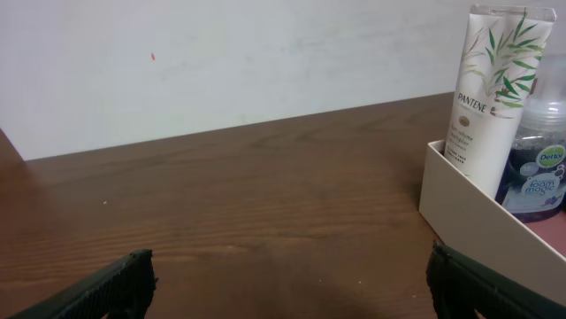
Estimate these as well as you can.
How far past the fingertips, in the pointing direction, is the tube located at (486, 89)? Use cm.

15

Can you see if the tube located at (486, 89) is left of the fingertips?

No

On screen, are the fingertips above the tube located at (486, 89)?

No

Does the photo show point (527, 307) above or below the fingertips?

Below

